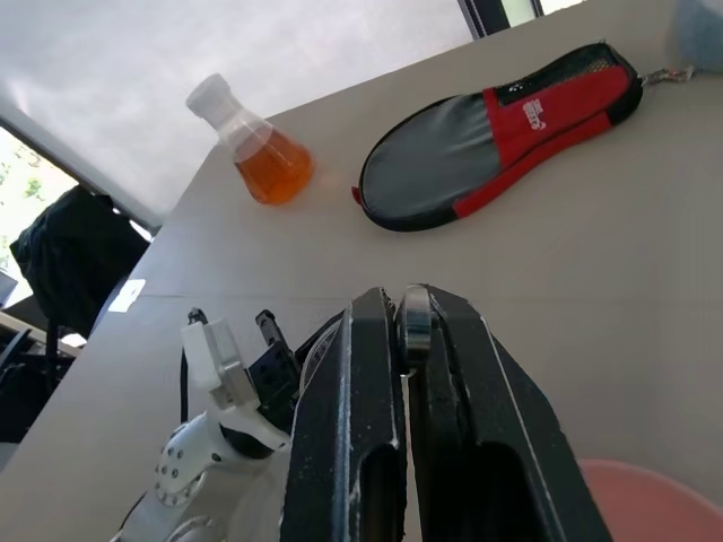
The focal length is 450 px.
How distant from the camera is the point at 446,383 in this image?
0.066 metres

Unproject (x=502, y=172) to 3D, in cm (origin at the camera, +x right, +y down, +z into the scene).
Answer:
(13.3, -9.0, 40.5)

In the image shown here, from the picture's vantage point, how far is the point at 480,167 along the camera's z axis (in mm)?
422

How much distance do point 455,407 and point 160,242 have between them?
830 millimetres

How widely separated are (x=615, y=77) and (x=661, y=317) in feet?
0.737

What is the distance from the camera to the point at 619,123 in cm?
38.2

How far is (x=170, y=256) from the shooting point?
0.745 metres

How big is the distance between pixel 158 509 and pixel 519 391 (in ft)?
1.048

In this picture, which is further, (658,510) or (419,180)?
(419,180)

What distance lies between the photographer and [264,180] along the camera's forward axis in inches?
23.46

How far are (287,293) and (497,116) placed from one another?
29.0 cm

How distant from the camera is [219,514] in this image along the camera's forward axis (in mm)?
319

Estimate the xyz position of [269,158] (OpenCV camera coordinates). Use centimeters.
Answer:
(-11.4, -14.7, 58.2)

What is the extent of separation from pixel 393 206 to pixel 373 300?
15.03 inches

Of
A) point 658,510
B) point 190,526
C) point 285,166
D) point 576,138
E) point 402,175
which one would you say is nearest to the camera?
point 658,510

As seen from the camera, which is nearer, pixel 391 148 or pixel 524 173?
pixel 524 173

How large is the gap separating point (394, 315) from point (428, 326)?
0.043ft

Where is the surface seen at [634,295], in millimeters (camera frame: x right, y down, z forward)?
(187, 17, 296)

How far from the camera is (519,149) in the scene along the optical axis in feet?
1.332

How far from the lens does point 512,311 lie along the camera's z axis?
338 millimetres

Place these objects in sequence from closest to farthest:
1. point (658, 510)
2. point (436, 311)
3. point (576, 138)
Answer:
point (436, 311)
point (658, 510)
point (576, 138)

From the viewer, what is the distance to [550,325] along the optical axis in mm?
315
